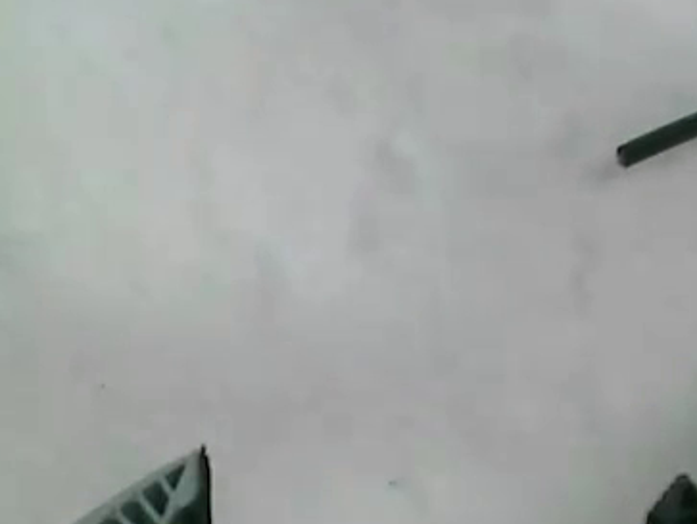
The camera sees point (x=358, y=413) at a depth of 15.7 centimeters.
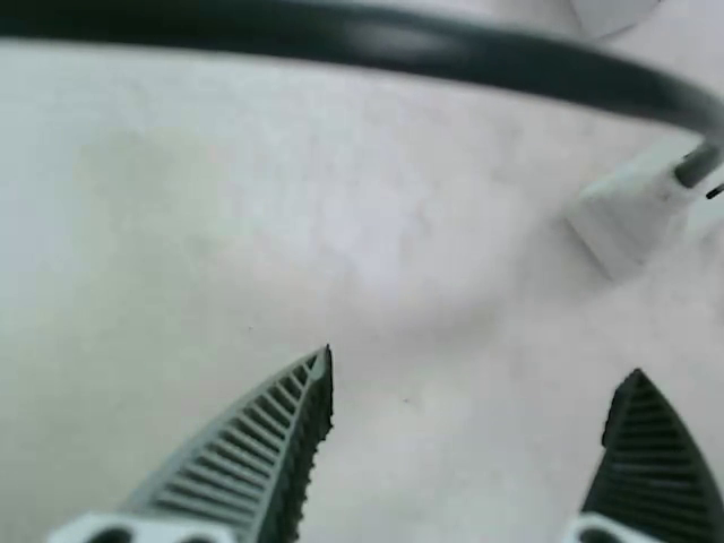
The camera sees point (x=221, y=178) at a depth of 18.6 centimeters.
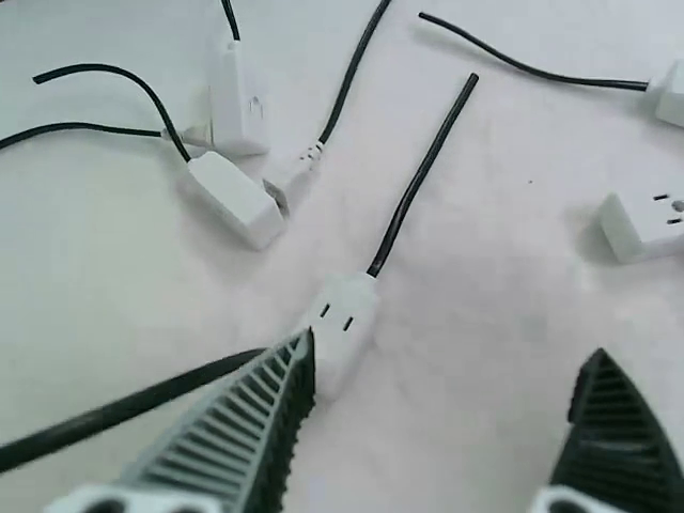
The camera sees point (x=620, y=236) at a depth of 20.8 centimeters.
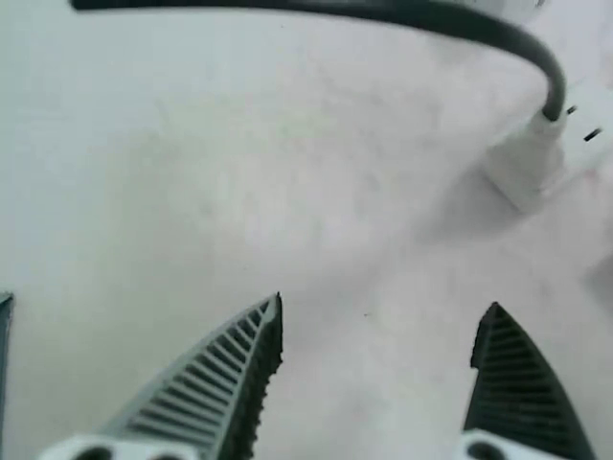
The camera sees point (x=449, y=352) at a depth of 16.6 centimeters.
